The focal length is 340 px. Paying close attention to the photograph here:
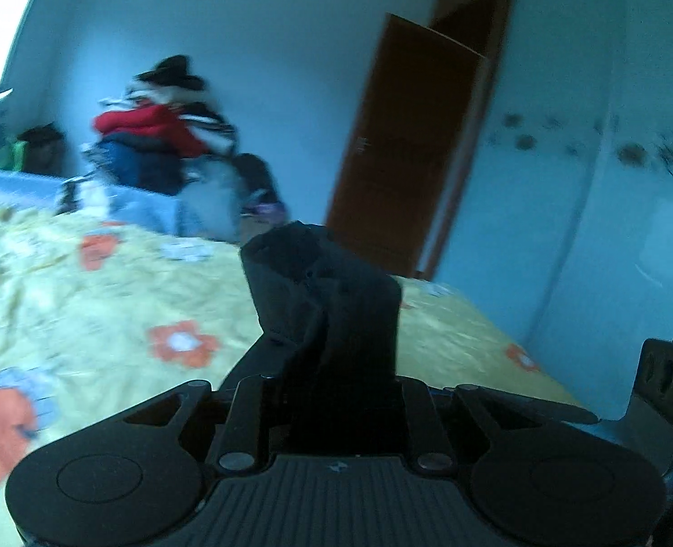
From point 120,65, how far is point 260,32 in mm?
1021

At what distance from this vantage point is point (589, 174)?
76.0 cm

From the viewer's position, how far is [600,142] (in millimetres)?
714

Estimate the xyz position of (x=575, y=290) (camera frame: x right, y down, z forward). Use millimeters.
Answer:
(670, 42, 768)

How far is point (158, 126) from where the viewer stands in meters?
1.401

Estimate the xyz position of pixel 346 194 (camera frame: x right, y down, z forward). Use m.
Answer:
(0.072, -0.558, 2.335)

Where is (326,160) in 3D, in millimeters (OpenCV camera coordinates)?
(-70, -782, 2241)

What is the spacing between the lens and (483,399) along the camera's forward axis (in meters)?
0.087

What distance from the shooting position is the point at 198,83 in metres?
1.759

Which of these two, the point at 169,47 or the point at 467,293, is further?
the point at 169,47

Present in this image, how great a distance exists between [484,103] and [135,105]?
1.883m

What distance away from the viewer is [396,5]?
6.077ft

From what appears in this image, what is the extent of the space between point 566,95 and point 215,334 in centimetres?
127.0

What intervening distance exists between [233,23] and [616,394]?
2.671m

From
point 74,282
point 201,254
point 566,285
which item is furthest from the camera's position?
point 566,285

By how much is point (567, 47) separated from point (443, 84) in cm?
139.0

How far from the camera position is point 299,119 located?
2.098 metres

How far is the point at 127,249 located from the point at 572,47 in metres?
1.506

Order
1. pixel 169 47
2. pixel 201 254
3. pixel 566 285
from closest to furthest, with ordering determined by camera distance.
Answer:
pixel 201 254 < pixel 566 285 < pixel 169 47

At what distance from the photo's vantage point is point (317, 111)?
2.100 metres

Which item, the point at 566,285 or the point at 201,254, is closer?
the point at 201,254

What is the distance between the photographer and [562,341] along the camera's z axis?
77.5 centimetres

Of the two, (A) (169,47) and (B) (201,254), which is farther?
(A) (169,47)
